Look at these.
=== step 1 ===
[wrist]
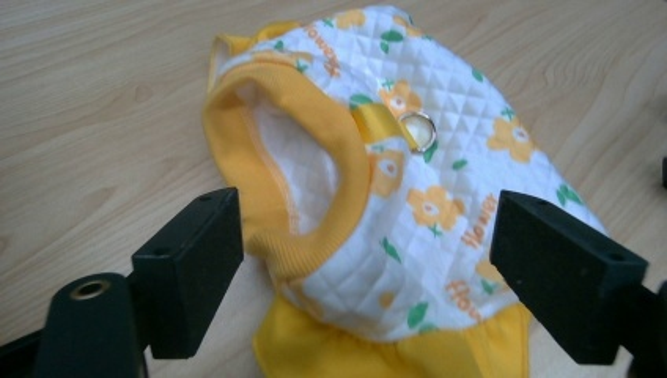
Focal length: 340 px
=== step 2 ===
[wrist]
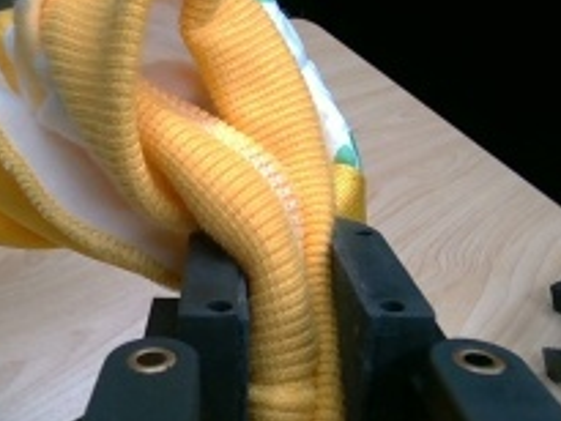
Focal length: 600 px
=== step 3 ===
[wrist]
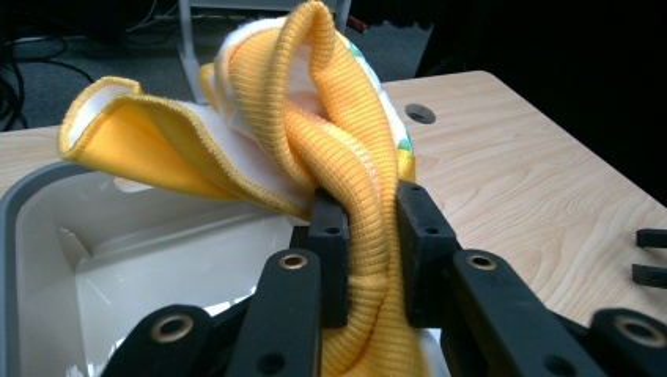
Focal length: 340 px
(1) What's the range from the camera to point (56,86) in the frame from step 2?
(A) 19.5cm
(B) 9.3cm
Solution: B
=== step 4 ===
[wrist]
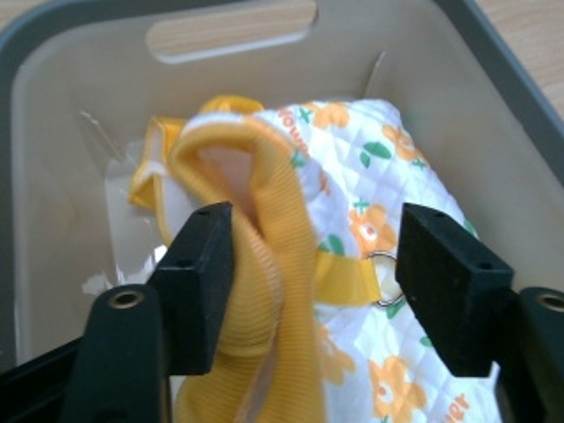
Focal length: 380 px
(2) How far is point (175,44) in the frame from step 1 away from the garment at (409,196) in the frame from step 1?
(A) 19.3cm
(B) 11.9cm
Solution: A
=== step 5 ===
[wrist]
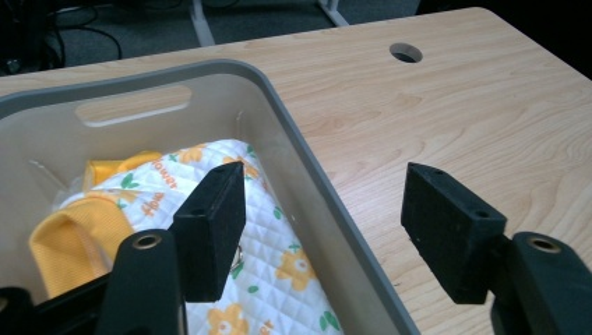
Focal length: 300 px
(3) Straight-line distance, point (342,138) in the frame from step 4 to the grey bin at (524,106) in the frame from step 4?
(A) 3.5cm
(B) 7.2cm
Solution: B
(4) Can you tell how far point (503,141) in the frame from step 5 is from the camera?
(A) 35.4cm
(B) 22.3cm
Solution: A
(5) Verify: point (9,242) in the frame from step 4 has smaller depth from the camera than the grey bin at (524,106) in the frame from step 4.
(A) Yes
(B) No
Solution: A
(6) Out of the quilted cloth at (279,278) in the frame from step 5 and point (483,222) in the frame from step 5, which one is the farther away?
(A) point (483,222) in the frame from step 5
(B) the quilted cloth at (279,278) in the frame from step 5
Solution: B
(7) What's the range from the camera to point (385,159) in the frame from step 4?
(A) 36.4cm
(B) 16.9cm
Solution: B
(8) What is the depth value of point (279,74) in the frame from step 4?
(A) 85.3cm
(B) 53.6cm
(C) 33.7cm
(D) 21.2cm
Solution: D
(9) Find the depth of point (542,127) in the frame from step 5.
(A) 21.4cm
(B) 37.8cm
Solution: B
